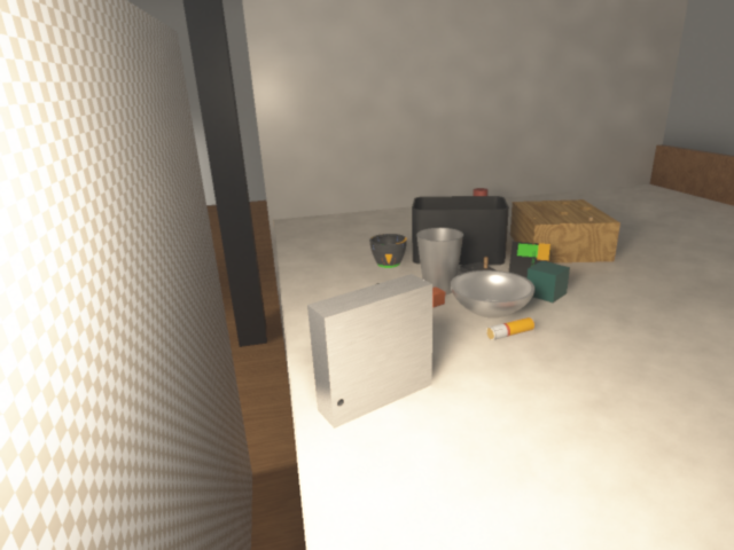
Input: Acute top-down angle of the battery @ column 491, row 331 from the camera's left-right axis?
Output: 22°
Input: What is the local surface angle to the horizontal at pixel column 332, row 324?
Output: 90°
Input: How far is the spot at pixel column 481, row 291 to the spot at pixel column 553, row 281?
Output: 11 cm
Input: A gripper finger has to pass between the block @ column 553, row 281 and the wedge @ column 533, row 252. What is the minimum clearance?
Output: 3 cm
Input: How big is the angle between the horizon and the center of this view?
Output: 22°
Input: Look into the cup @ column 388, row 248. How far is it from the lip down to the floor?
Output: 4 cm
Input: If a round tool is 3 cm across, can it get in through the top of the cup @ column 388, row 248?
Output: Yes
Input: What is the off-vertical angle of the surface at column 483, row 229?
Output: 0°
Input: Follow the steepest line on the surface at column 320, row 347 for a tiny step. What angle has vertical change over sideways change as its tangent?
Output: 90°
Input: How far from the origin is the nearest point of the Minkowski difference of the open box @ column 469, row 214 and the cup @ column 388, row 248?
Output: 1 cm
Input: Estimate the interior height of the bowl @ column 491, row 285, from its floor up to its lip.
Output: 4 cm
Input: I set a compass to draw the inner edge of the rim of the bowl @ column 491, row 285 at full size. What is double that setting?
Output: 11 cm
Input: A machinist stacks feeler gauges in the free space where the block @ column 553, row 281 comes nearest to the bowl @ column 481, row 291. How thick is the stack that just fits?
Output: 2 cm
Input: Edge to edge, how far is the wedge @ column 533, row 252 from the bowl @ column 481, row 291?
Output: 8 cm
